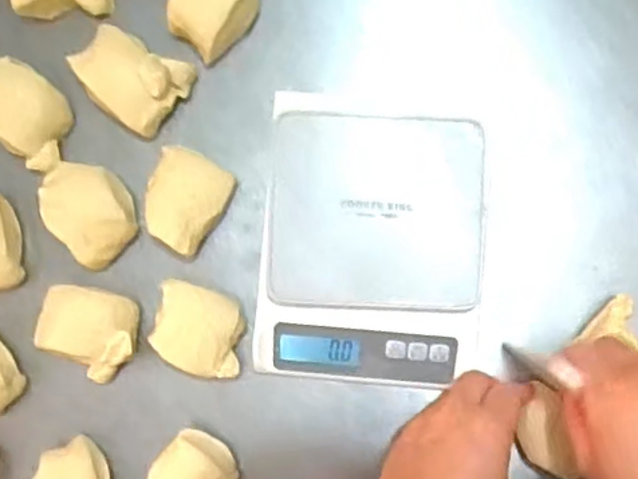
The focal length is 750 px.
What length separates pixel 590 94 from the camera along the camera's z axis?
0.52 meters

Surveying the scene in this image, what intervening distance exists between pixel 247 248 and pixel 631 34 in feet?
1.01

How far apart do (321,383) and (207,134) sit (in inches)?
7.42

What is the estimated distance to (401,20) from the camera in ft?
1.79

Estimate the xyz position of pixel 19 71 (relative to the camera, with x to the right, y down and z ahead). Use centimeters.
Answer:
(-19.7, -10.9, 52.1)

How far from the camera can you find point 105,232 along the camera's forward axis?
50.1 centimetres

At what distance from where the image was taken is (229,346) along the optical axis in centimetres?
49.4

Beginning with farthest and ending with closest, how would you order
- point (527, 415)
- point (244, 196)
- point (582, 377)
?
1. point (244, 196)
2. point (527, 415)
3. point (582, 377)

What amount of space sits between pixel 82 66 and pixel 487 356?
0.33 m

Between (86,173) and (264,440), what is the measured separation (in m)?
0.22

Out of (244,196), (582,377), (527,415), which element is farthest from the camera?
(244,196)

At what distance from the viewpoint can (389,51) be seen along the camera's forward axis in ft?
1.78

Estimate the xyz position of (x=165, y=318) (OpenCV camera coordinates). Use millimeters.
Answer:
(-100, 52, 495)

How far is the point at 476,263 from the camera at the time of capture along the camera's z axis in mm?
480

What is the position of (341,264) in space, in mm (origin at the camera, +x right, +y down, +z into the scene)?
(15, 17, 487)

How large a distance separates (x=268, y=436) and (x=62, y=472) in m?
0.14

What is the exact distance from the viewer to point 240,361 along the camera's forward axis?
1.661 ft

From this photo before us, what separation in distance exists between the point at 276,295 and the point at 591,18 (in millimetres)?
294

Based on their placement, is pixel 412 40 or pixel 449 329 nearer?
pixel 449 329

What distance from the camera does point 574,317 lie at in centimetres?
50.6

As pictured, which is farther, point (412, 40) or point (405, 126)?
point (412, 40)

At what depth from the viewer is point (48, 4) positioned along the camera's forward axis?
0.53 m

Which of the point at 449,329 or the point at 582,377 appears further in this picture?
the point at 449,329
